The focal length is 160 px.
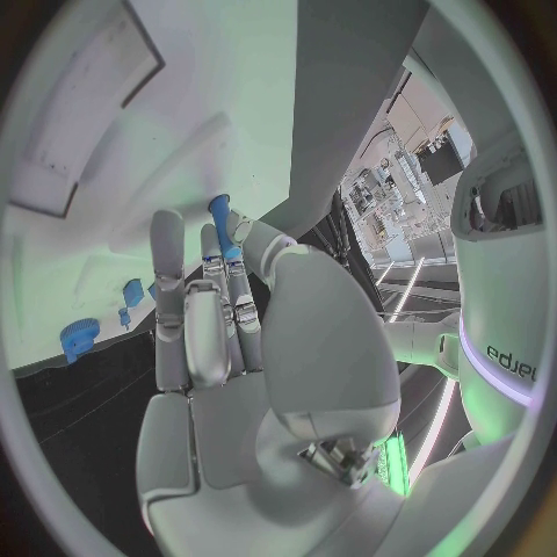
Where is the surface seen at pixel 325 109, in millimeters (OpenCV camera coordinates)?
(48, -123, 107)

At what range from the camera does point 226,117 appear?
0.236 ft

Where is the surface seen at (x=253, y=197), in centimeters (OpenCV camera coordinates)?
(-2.3, -7.5, 17.3)

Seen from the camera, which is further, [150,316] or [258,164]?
[150,316]

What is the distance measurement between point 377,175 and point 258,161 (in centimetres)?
373.2

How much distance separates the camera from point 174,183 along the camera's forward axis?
85 millimetres

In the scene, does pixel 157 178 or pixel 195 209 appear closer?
pixel 157 178

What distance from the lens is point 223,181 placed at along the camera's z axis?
0.387 ft

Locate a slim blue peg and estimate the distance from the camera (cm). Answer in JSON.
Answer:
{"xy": [222, 226], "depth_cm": 12.5}

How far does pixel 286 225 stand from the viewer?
364 mm

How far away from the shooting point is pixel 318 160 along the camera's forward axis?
0.186m

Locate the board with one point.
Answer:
[70,232]

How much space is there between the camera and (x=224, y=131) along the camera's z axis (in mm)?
80

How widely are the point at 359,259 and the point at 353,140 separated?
4.786ft

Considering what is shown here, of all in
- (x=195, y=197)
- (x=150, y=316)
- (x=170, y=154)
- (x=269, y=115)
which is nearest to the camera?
(x=170, y=154)

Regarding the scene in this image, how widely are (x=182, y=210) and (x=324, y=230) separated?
0.678 metres

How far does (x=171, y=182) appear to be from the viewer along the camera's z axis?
0.269 feet

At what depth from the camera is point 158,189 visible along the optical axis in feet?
0.257

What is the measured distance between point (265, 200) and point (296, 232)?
33.5 cm
